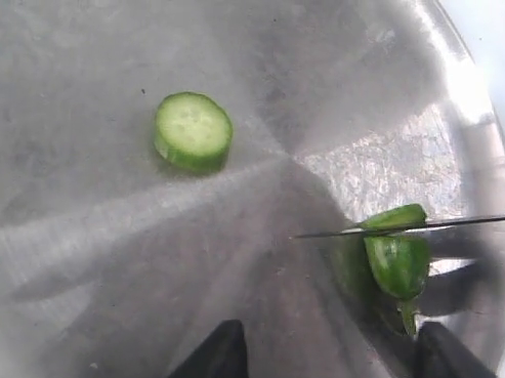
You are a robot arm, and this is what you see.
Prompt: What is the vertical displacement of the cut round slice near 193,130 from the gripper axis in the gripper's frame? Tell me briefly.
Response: 4.3 centimetres up in the wrist view.

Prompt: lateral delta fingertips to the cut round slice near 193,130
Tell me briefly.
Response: Approximately 4.5 centimetres to the left.

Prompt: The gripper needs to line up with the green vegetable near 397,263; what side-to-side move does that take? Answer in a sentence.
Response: My estimate is 2.5 centimetres to the right.

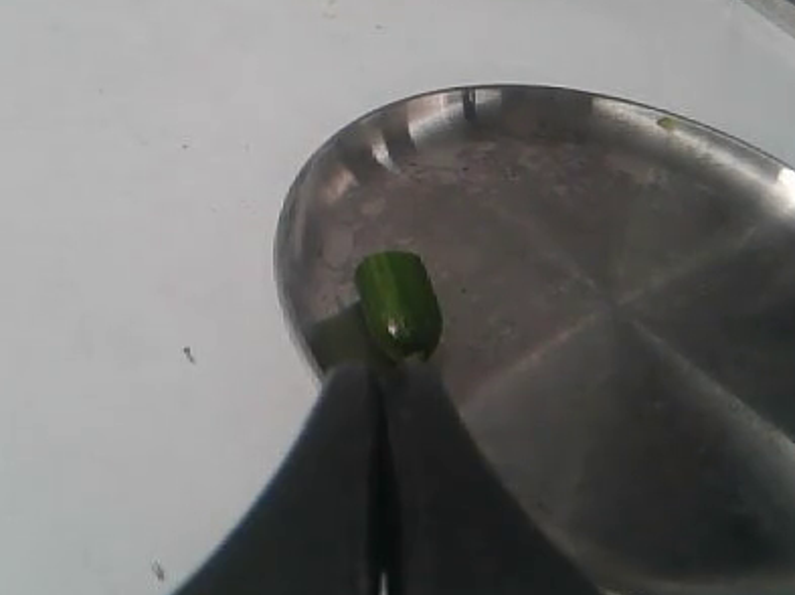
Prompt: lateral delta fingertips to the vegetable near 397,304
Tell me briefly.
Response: Approximately 0.7 centimetres to the right.

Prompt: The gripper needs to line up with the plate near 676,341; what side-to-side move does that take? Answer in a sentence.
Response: My estimate is 11.0 centimetres to the right.

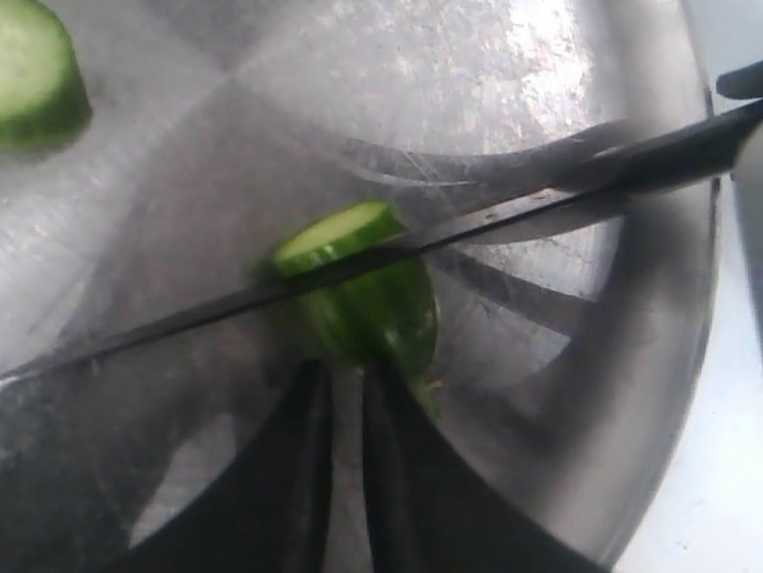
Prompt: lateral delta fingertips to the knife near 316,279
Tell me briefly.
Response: Approximately 0.6 centimetres to the left.

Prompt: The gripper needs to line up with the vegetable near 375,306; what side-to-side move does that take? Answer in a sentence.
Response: My estimate is 0.5 centimetres to the right.

